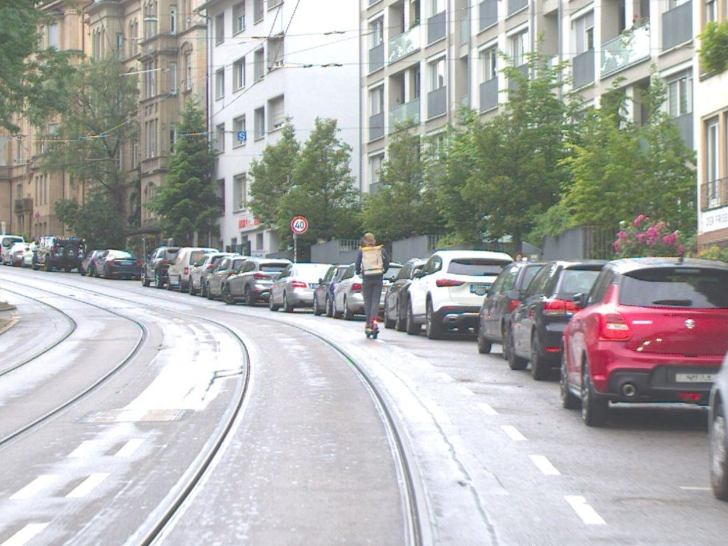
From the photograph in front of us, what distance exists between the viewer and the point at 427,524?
13287 millimetres

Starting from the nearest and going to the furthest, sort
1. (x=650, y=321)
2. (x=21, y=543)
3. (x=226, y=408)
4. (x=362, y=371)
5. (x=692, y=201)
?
(x=21, y=543), (x=650, y=321), (x=226, y=408), (x=362, y=371), (x=692, y=201)

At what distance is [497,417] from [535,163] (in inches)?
1658

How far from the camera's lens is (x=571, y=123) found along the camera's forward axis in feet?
213

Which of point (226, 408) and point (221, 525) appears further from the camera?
point (226, 408)

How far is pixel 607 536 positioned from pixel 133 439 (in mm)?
7549

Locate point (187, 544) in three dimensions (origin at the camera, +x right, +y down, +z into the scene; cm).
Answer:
(-92, 141, 1262)

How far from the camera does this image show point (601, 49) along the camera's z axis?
7241 cm

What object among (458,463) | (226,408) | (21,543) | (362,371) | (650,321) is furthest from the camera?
(362,371)

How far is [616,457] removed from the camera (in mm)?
18431

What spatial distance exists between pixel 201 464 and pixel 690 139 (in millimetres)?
41241

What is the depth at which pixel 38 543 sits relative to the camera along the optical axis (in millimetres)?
12721

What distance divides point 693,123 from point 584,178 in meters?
7.26

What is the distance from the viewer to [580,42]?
76586 millimetres

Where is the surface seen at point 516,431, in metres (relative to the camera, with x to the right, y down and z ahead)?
(1.30, 1.34, 20.60)

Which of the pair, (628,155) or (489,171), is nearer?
(628,155)

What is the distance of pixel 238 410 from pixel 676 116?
3649 cm

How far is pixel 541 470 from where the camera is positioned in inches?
668

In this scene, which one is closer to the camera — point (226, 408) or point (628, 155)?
point (226, 408)

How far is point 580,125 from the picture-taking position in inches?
2544

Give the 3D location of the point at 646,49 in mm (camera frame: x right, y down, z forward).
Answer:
(7718, -6080, 66197)

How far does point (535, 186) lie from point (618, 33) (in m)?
8.06

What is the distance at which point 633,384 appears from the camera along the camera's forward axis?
20.9m
